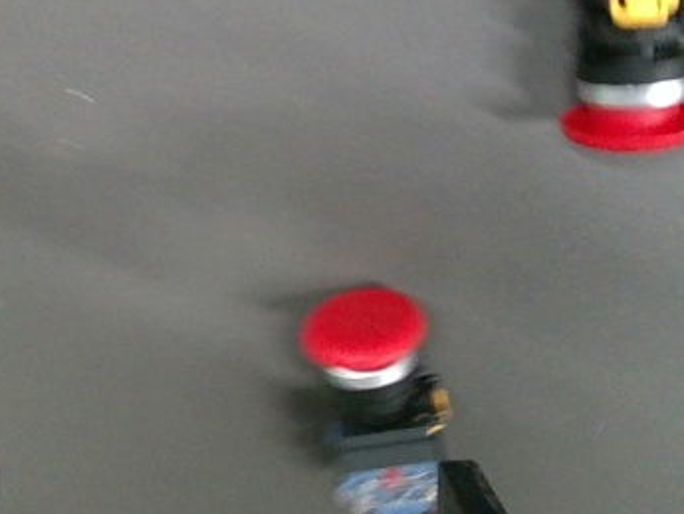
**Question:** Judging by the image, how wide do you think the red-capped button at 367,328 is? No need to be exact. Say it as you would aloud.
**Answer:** three centimetres

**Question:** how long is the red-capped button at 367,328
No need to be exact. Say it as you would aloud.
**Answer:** four centimetres

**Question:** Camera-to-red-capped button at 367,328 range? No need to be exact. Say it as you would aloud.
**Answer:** twenty-four centimetres

